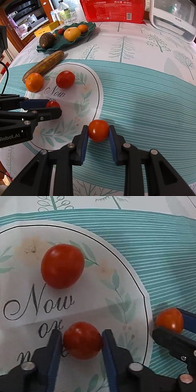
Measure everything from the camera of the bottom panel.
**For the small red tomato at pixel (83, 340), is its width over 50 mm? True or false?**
false

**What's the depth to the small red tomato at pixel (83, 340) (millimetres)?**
111 mm

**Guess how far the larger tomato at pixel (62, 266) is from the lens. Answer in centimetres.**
12.1 cm

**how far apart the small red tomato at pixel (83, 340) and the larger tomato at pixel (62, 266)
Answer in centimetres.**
5.4 cm

